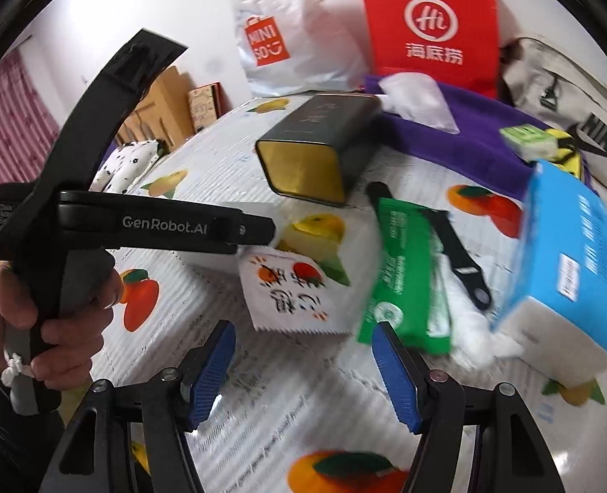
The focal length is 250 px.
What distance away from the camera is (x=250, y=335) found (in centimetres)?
15.5

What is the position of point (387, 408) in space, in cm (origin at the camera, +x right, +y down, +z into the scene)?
(4.6, 8.8, 11.1)

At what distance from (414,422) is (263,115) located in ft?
1.490

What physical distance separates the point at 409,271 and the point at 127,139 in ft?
5.635

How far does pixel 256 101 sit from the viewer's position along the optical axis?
463mm

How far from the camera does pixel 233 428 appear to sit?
0.117m

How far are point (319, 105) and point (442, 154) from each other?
0.436 ft

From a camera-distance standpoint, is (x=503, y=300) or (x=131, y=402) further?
(x=503, y=300)

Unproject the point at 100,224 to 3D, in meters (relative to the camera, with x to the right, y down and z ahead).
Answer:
(-0.071, -0.009, 0.067)

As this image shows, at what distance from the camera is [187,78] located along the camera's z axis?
2.374ft

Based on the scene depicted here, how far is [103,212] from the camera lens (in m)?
0.067

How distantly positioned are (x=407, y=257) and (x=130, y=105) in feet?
0.596

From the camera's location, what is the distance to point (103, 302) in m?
0.102

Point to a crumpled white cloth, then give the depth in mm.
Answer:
[471, 325], 111 mm

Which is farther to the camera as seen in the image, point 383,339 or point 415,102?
point 415,102

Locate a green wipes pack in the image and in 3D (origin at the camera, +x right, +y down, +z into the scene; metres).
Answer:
[405,277], at (0.065, 0.019, 0.151)

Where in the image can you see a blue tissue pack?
[565, 268]

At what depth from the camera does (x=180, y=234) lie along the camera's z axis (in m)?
0.090

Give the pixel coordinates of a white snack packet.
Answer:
(295, 292)

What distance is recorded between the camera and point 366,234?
192mm

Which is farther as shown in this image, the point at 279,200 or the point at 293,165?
the point at 279,200
